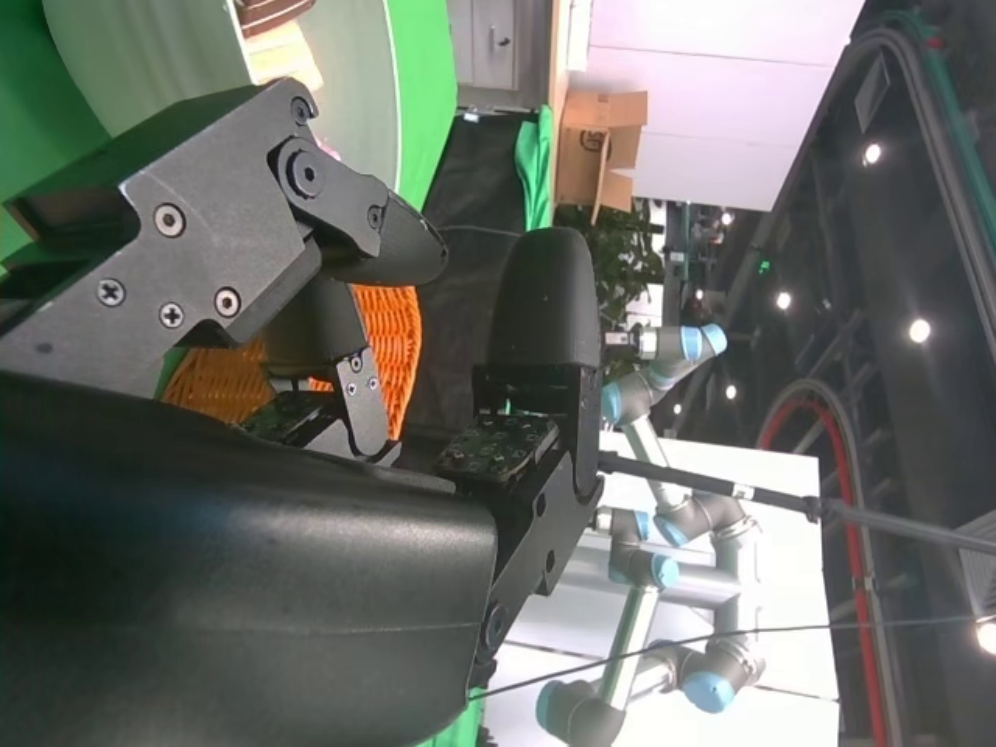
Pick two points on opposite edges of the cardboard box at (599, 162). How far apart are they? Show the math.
Physical size ≈ 54.2 cm
Opposite edges: (595, 221), (605, 94)
Apparent size = √((605 - 595)² + (221 - 94)²) = 127 px
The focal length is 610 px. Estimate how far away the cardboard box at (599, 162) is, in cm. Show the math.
Depth = focal length · physical size / apparent size = 610 · 54.2 / 127 = 260.3 cm
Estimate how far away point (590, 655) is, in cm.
191.5
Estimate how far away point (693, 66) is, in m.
2.497
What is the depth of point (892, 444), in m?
4.714
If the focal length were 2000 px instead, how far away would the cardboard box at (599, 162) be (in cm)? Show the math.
Depth = focal length · physical size / apparent size = 2000 · 54.2 / 127 = 853.5 cm
